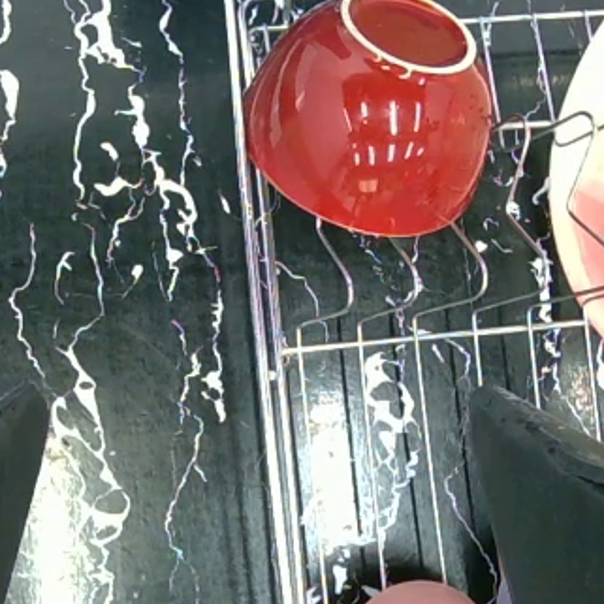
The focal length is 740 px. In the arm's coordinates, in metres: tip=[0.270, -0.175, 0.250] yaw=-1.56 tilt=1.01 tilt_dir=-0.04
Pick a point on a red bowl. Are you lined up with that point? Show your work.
Red bowl: at (369, 104)
Going straight down, the gripper lands at: (226, 403)
Offset right in the image: about 0.050 m
Offset up in the image: about 0.115 m
Image right, in the arm's axes = (cos(yaw), sin(yaw)) = (cos(-1.56), sin(-1.56)) = (0.011, -1.000)
Image up, in the arm's axes = (-sin(yaw), cos(yaw)) = (1.000, 0.011)
Move = offset right * image right + offset up * image up = 0.050 * (0.011, -1.000) + 0.115 * (1.000, 0.011) = (0.116, -0.049) m
New position = tip + move = (0.270, -0.175) + (0.116, -0.049) = (0.386, -0.224) m
Length of the move = sqrt(0.116^2 + (-0.049)^2) = 0.126 m
Lined up (within 0.02 m)? 0.126 >= 0.02, so no
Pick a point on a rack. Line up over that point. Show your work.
Rack: at (377, 333)
Going straight down, the gripper lands at: (226, 403)
Offset right in the image: about 0.080 m
Offset up in the image: about 0.038 m
Image right, in the arm's axes = (cos(yaw), sin(yaw)) = (cos(-1.56), sin(-1.56)) = (0.011, -1.000)
Image up, in the arm's axes = (-sin(yaw), cos(yaw)) = (1.000, 0.011)
Move = offset right * image right + offset up * image up = 0.080 * (0.011, -1.000) + 0.038 * (1.000, 0.011) = (0.039, -0.080) m
New position = tip + move = (0.270, -0.175) + (0.039, -0.080) = (0.309, -0.255) m
Length of the move = sqrt(0.039^2 + (-0.080)^2) = 0.089 m
Lined up already (within 0.02 m)? 0.089 >= 0.02, so no
